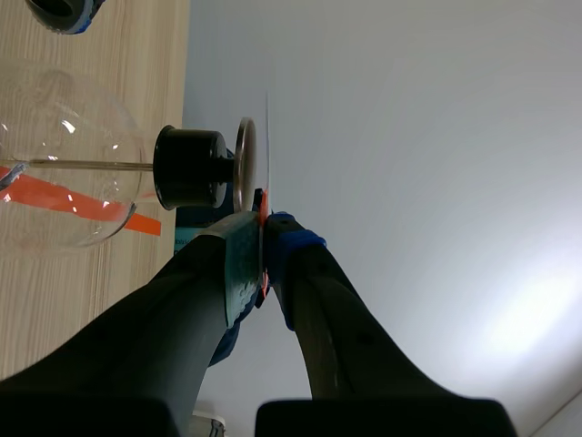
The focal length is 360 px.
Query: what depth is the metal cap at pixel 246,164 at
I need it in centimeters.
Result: 16.1cm
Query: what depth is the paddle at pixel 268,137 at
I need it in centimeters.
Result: 98.6cm
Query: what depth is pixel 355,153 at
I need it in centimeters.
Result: 100.5cm
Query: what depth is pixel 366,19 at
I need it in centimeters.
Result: 81.2cm
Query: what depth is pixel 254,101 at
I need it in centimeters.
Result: 92.5cm
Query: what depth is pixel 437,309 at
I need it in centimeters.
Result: 140.7cm
